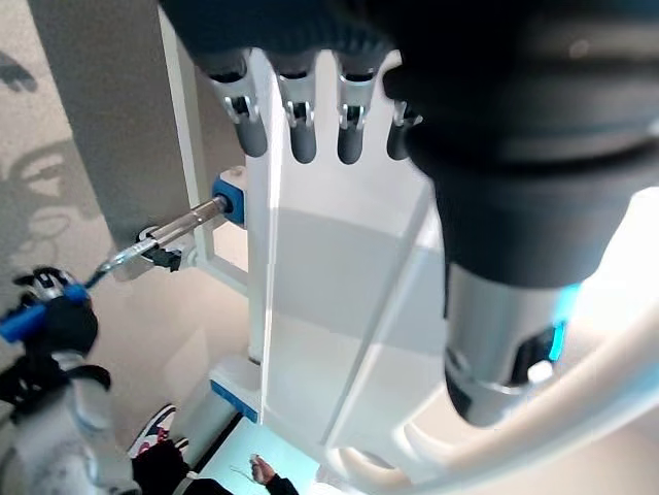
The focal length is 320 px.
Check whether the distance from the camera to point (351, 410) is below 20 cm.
nope
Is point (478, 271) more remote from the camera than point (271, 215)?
nope
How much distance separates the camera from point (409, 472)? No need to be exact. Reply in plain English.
About 35 cm from the camera.
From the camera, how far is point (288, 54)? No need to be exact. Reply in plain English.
Approximately 8 cm.
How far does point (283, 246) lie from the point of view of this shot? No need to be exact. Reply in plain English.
Estimated at 28 cm.
